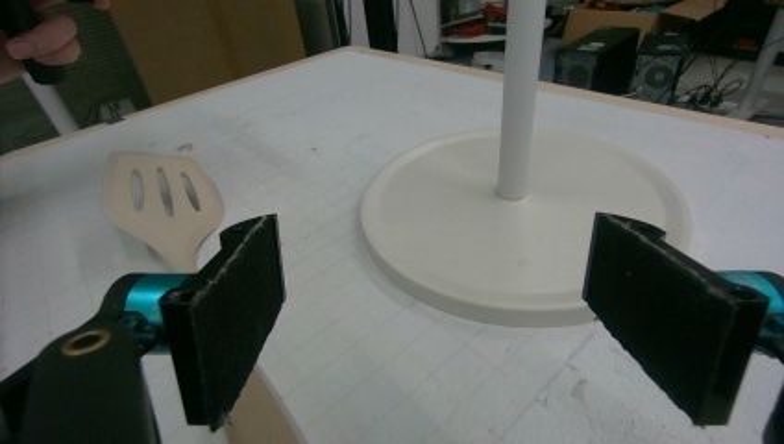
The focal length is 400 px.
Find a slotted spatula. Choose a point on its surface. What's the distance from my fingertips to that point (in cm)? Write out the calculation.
Where the fingertips would meet: pixel (423, 244), depth ~ 11.2 cm
Slotted spatula: pixel (161, 198), depth ~ 31.8 cm
Forward = object depth - fingertip depth = 31.8 - 11.2 = 20.6 cm
Right of the fingertips ~ -19.2 cm
Down from the fingertips ~ -2.4 cm
Distance = sqrt(forward**2 + right**2 + down**2) = sqrt(20.6**2 + (-19.2)**2 + (-2.4)**2) = 28.3 cm
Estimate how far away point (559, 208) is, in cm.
25.4
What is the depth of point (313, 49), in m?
2.40
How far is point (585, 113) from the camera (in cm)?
38.5
